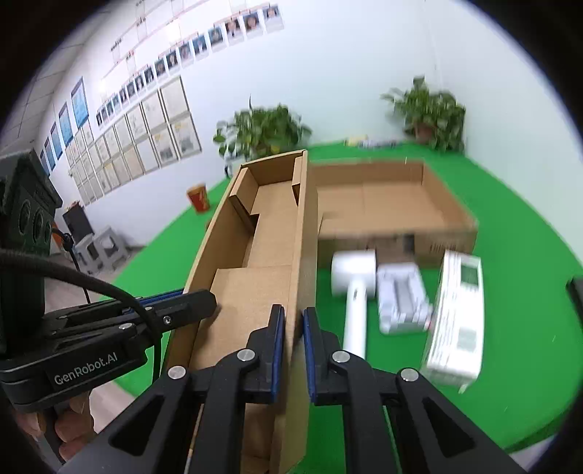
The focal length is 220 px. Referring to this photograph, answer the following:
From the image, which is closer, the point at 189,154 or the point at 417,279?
the point at 417,279

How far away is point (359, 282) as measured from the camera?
26.1cm

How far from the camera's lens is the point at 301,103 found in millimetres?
1128

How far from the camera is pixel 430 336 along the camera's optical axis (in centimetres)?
19.7

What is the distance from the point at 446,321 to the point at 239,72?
155.7 cm

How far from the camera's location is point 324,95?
1.071 m

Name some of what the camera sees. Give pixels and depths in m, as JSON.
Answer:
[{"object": "white carton", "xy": [456, 317], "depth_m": 0.188}, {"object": "white hair dryer", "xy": [355, 291], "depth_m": 0.255}, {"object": "wide shallow cardboard tray", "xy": [394, 204], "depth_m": 0.470}]

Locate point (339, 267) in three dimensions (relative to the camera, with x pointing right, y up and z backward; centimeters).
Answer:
(5.8, -2.0, -27.7)

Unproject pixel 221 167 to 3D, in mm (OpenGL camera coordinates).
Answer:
(-527, 617, -1492)

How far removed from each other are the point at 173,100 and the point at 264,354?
1.828 metres

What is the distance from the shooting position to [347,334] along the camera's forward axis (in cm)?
22.1

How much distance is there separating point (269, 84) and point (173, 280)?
1.268 meters

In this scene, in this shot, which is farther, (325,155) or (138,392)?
(325,155)

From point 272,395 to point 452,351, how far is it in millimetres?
195

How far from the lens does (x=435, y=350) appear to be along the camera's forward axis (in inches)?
6.66

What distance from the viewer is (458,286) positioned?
219mm

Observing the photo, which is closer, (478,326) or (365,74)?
(478,326)

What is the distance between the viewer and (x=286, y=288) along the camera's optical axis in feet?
0.497
